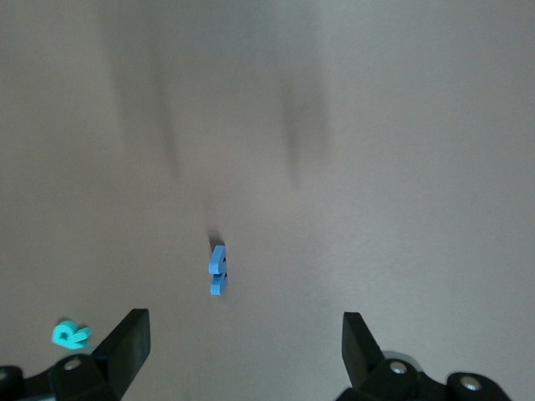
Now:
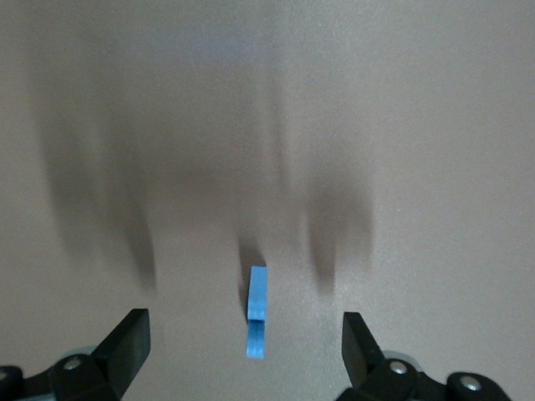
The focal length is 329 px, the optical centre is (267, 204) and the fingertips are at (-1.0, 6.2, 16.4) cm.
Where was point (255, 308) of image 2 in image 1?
[213, 267]
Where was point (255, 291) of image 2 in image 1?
[214, 258]
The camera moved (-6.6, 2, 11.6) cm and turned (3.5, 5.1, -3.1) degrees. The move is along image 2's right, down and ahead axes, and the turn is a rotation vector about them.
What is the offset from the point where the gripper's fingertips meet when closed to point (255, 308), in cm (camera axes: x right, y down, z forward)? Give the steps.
Match in image 1: (213, 267)
Lens distortion: small
With the camera's turn undone = (213, 267) rotated by (-3.5, -5.1, 3.1) degrees = (177, 286)
Parallax in x = 177 - 255 = -78 px
Pixels from centre = 177 - 267 = -90 px
Depth = (focal length · move right - pixels from centre · move ahead) / parallax = (329 · (-6.6) - (-90) · 11.6) / (-78) = (-2171.4 - (-1044)) / (-78) = -1127.4 / (-78) = 14.5 cm
Right of the camera = (x - centre x) · depth / focal length = (255 - 267) · 14.5 / 329 = -0.5 cm
Down from the camera = (y - centre y) · depth / focal length = (308 - 204) · 14.5 / 329 = 4.6 cm
From the fingertips = (right, down, depth) - fingertips = (-0.5, 4.6, 14.5) - (-1.0, 6.2, 16.4) = (0.5, -1.6, -1.9) cm
Between the fingers? maybe
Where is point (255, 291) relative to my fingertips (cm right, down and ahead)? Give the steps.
Match in image 1: (214, 258)
Lens distortion: small
With the camera's turn undone = (214, 258) rotated by (-3.5, -5.1, 3.1) degrees = (179, 276)
Parallax in x = 179 - 255 = -76 px
Pixels from centre = 179 - 267 = -88 px
Depth = (focal length · move right - pixels from centre · move ahead) / parallax = (329 · (-6.6) - (-88) · 11.6) / (-76) = (-2171.4 - (-1020.8)) / (-76) = -1150.6 / (-76) = 15.1 cm
Right of the camera = (x - centre x) · depth / focal length = (255 - 267) · 15.1 / 329 = -0.6 cm
Down from the camera = (y - centre y) · depth / focal length = (291 - 204) · 15.1 / 329 = 4.0 cm
From the fingertips = (right, down, depth) - fingertips = (-0.6, 4.0, 15.1) - (-1.0, 6.2, 16.4) = (0.4, -2.2, -1.3) cm
Between the fingers? no
